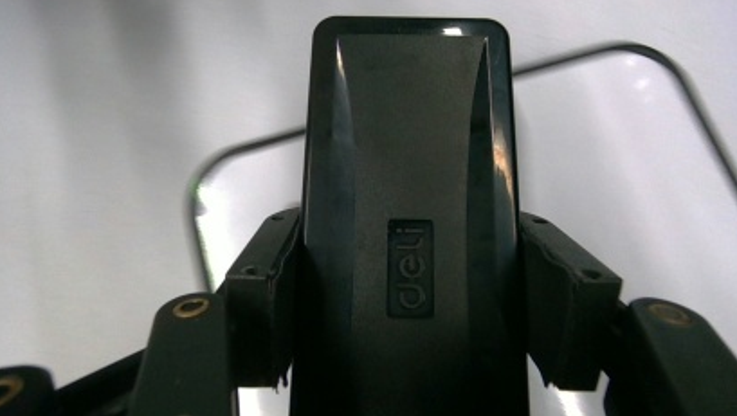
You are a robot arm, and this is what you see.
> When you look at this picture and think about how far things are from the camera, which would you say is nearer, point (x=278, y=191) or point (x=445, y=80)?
point (x=445, y=80)
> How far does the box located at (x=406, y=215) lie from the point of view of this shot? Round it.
3 in
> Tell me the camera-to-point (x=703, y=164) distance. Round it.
5 in
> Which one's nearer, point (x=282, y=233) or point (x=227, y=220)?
point (x=282, y=233)
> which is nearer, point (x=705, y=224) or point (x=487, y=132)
point (x=487, y=132)
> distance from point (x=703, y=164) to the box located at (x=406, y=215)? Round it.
4 in
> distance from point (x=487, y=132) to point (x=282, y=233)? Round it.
2 in
